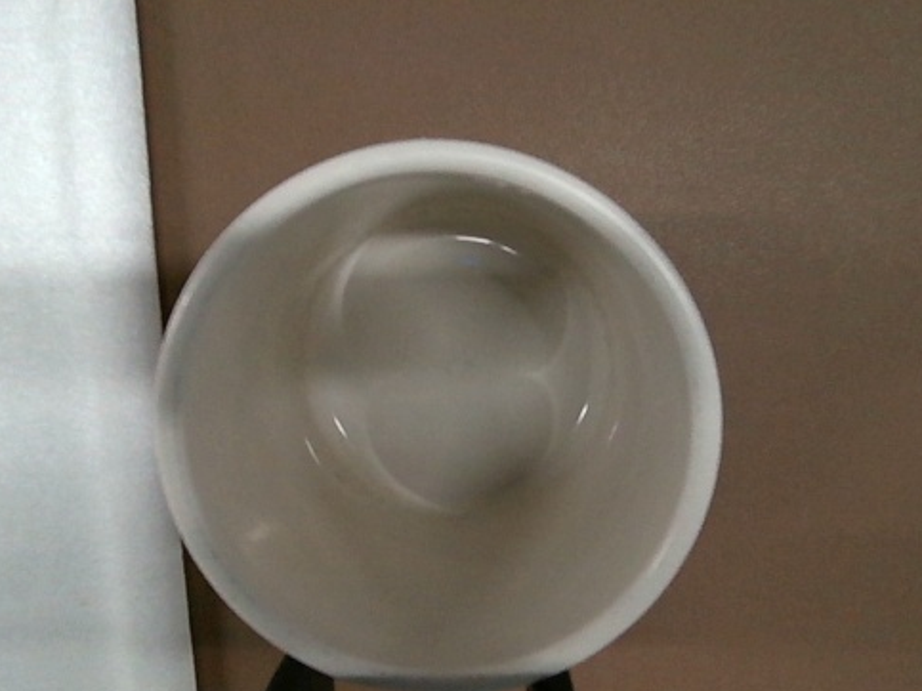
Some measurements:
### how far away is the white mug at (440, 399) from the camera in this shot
21 centimetres.

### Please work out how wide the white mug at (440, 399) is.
10 centimetres.

